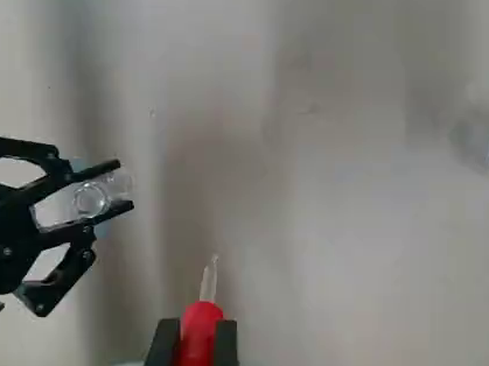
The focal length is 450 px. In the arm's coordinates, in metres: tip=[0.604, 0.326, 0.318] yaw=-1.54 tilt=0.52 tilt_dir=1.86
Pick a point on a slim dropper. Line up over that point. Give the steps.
Slim dropper: at (196, 351)
Spot straight below the gripper: (379, 169)
Error right in the image ≈ 0.006 m, ignoring height (the point only appears left of the landing spot because of the viewpoint)
Error up in the image ≈ 0.005 m, ignoring height (the point only appears below the landing spot because of the viewpoint)
Image right, in the arm's axes = (cos(yaw), sin(yaw)) = (cos(-1.54), sin(-1.54)) = (0.031, -1.000)
Image up, in the arm's axes = (-sin(yaw), cos(yaw)) = (1.000, 0.031)
Move = error right * image right + error up * image up = 0.006 * (0.031, -1.000) + 0.005 * (1.000, 0.031) = (0.005, -0.006) m
Target = tip + move = (0.604, 0.326) + (0.005, -0.006) = (0.609, 0.320) m
Length of the move = sqrt(0.005^2 + (-0.006)^2) = 0.008 m
Lined up before moving (within 0.02 m)? 0.008 < 0.02, so yes
